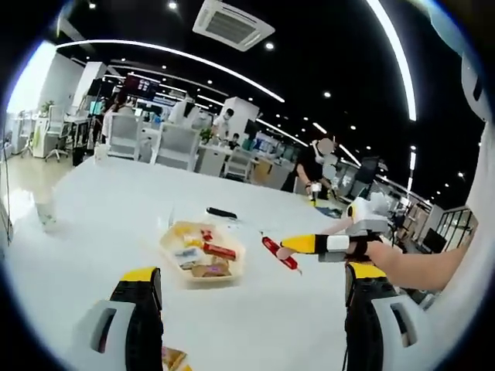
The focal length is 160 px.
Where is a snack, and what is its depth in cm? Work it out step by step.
Pixel: (210, 249)
Endpoints: (202, 247), (236, 256)
Apparent span = √((236 − 202)² + (256 − 247)²) = 35 px
Real span ≈ 8.6 cm
Depth = focal length × real span ÷ apparent span = 160 × 8.6 ÷ 35 = 39.3 cm
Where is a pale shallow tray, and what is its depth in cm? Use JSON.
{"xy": [171, 243], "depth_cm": 34.3}
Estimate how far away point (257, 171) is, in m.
4.691
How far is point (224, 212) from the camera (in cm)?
60.4
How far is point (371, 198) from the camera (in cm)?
22.4
